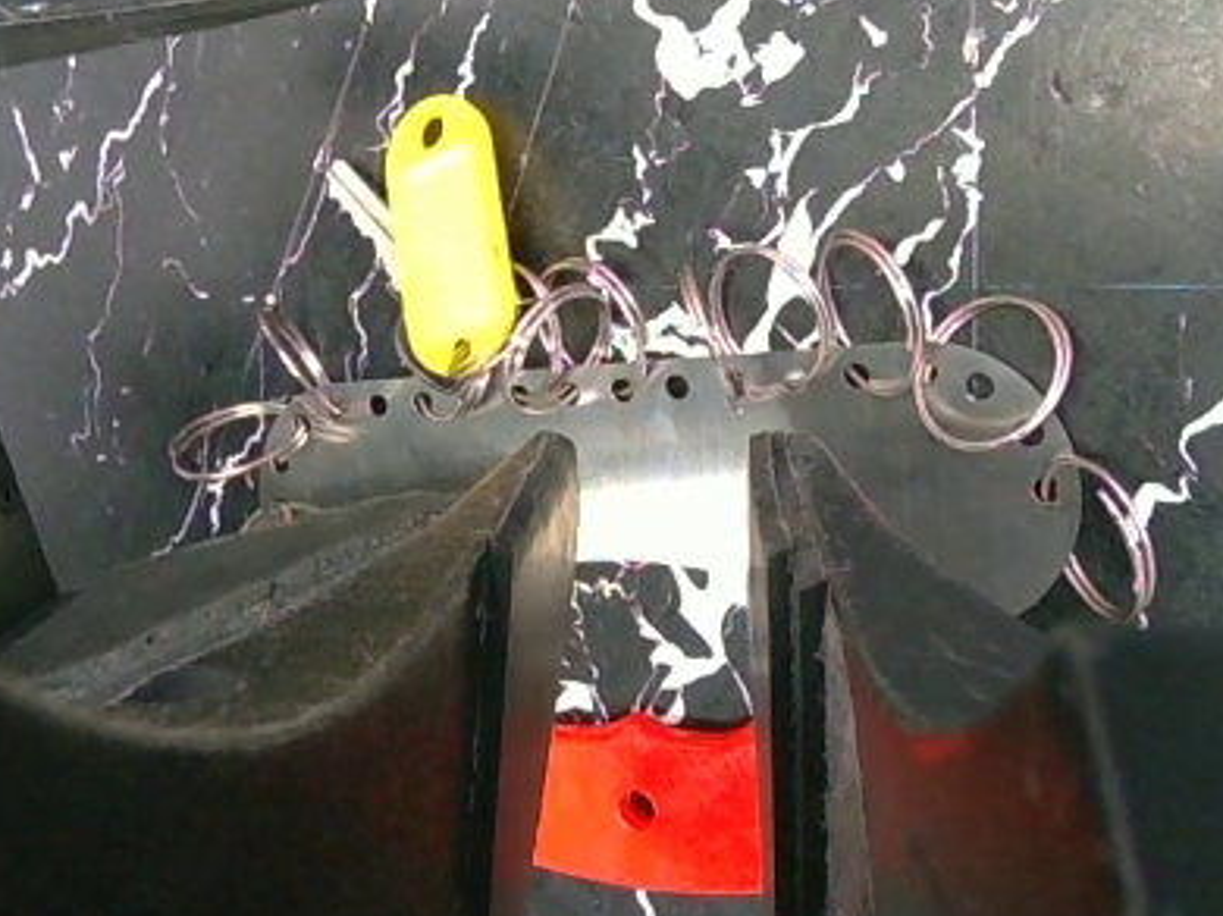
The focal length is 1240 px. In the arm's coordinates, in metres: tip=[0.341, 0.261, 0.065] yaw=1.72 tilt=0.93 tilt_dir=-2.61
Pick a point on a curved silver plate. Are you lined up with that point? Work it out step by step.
Curved silver plate: pixel (666, 497)
Where the gripper would land if lowered straight down: (801, 409)
Gap right in the picture ≈ -0.024 m
Gap up in the picture ≈ -0.016 m
Picture right, in the arm's axes = (cos(yaw), sin(yaw)) = (cos(1.72), sin(1.72)) = (-0.149, 0.989)
Picture up, in the arm's axes = (-sin(yaw), cos(yaw)) = (-0.989, -0.149)
Move = gap right × picture right + gap up × picture up = -0.024 × (-0.149, 0.989) + (-0.016) × (-0.989, -0.149) = (0.019, -0.021) m
Target = tip + move = (0.341, 0.261) + (0.019, -0.021) = (0.360, 0.240) m
Distance to move = √(0.019² + (-0.021)²) = 0.028 m
Lined up (within 0.02 m)? 0.028 ≥ 0.02, so no
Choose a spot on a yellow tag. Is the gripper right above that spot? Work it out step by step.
Yellow tag: pixel (443, 183)
Where the gripper would land if lowered straight down: (801, 409)
Gap right in the picture ≈ -0.058 m
Gap up in the picture ≈ 0.036 m
Picture right, in the arm's axes = (cos(yaw), sin(yaw)) = (cos(1.72), sin(1.72)) = (-0.149, 0.989)
Picture up, in the arm's axes = (-sin(yaw), cos(yaw)) = (-0.989, -0.149)
Move = gap right × picture right + gap up × picture up = -0.058 × (-0.149, 0.989) + 0.036 × (-0.989, -0.149) = (-0.027, -0.063) m
Target = tip + move = (0.341, 0.261) + (-0.027, -0.063) = (0.314, 0.198) m
Distance to move = √((-0.027)² + (-0.063)²) = 0.069 m
Lined up (within 0.02 m)? 0.069 ≥ 0.02, so no
